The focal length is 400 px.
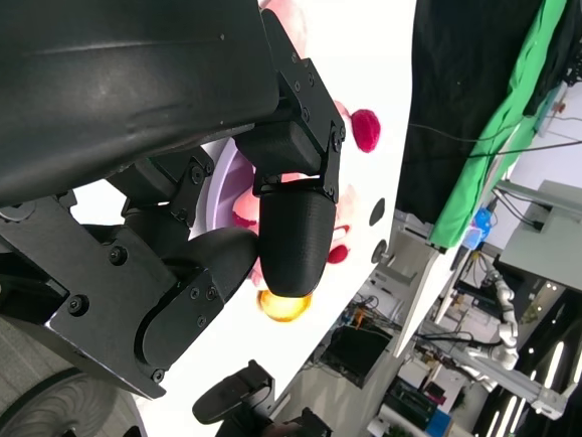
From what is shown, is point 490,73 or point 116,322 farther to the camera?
point 490,73

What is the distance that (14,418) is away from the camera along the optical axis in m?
1.07

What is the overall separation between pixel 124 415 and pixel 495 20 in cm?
165.9

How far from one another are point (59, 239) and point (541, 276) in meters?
1.52

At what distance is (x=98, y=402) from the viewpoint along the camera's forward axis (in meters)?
1.32

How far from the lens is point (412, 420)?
512.6 cm

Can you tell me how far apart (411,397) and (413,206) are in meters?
4.92

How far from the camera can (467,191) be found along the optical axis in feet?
3.26

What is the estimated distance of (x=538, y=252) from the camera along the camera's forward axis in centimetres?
137.2

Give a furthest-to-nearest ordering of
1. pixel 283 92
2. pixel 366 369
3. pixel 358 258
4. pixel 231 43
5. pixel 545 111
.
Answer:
1. pixel 366 369
2. pixel 545 111
3. pixel 358 258
4. pixel 283 92
5. pixel 231 43

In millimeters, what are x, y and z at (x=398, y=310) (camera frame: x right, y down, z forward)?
(693, 594, 2577)

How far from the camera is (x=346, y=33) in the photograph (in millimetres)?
412

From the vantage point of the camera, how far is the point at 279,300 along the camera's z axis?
19.01 inches

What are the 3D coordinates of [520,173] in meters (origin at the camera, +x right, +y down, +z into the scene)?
(1.198, -0.234, 2.085)

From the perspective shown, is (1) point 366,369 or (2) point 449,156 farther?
(1) point 366,369

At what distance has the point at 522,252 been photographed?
1392 mm

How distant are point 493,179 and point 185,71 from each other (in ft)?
4.21

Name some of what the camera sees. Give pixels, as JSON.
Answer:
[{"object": "doll", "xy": [365, 130]}]
